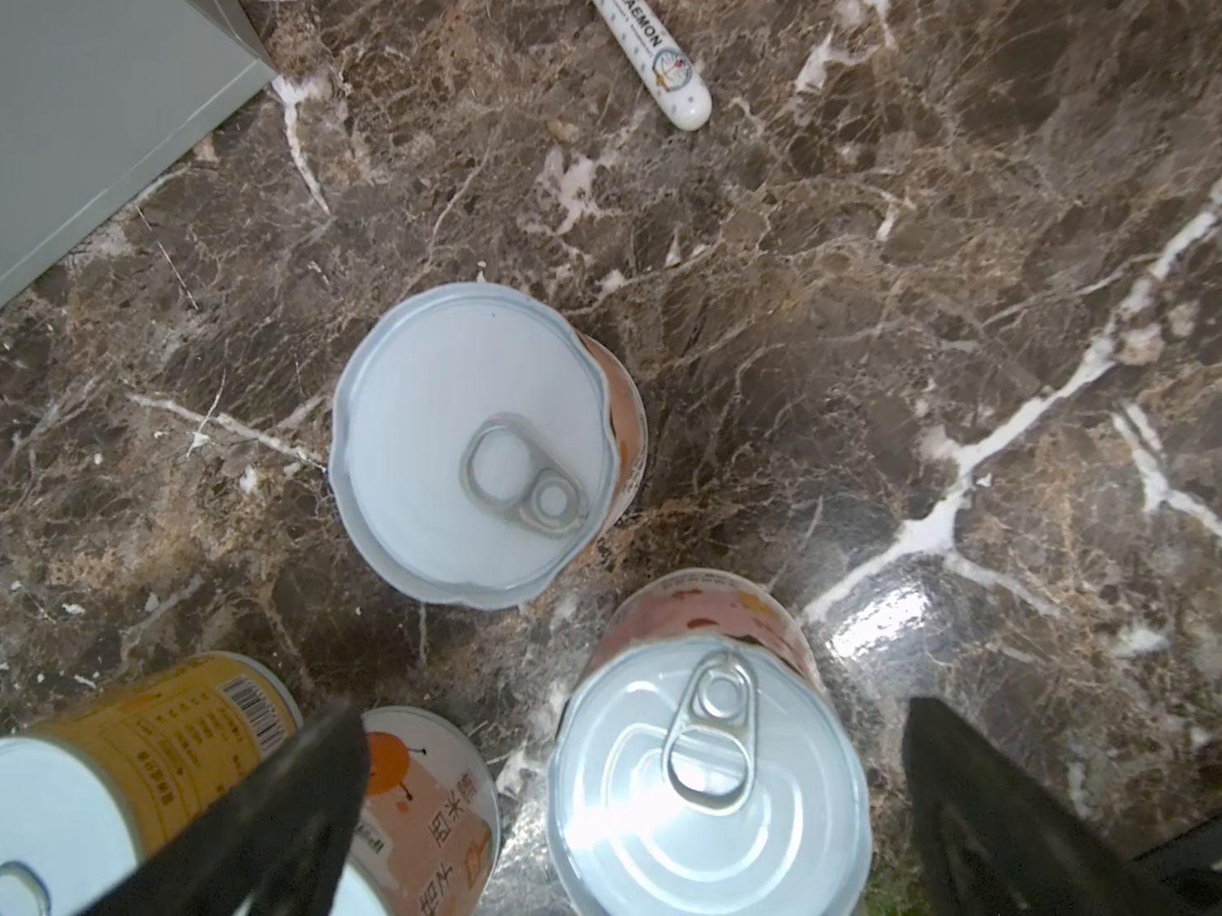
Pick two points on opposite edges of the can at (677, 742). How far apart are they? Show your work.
Real size ≈ 6.7 cm
Opposite edges: (557, 742), (849, 742)
Size in pixels = 849 − 557 = 292 px
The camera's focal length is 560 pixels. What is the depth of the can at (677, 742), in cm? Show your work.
Depth = focal length × real size / size in pixels = 560 × 6.7 / 292 = 12.8 cm
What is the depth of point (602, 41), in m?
0.197
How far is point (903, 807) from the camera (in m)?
0.178
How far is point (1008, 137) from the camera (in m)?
0.178
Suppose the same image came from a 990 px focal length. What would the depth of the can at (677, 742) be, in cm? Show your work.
Depth = focal length × real size / size in pixels = 990 × 6.7 / 292 = 22.7 cm
